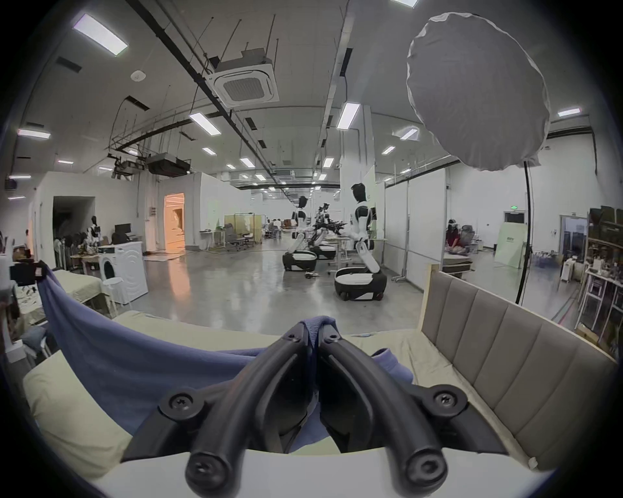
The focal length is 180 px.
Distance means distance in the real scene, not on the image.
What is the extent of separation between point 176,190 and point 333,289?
23.928ft

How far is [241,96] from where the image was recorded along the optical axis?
2294 millimetres

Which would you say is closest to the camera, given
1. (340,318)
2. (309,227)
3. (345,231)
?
(340,318)

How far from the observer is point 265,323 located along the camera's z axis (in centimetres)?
184.7

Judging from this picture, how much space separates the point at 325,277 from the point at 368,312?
58.15 inches

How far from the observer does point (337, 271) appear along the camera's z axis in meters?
2.651

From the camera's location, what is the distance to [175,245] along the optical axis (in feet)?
21.416

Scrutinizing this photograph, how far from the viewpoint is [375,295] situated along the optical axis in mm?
2319

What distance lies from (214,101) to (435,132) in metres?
4.046

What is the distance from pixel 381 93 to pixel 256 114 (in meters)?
4.490

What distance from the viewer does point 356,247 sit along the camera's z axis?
242.0 cm

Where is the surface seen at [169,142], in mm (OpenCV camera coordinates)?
(-5874, -4415, 5295)

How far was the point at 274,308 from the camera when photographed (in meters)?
2.219

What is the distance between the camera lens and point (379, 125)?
19.439 ft

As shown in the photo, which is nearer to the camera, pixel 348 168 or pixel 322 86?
pixel 322 86

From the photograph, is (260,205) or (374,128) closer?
(374,128)

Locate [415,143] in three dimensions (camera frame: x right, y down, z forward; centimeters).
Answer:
(468.4, -479.7, 658.6)

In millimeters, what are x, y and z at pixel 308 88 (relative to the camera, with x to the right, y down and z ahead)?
(-99, -4847, 4155)

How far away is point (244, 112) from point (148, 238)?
6094 mm

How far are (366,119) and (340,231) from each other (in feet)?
18.146

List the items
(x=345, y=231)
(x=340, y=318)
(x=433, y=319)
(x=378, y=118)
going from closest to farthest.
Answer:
1. (x=433, y=319)
2. (x=340, y=318)
3. (x=345, y=231)
4. (x=378, y=118)

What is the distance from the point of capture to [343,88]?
413.8 centimetres

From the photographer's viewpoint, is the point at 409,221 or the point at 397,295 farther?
the point at 409,221
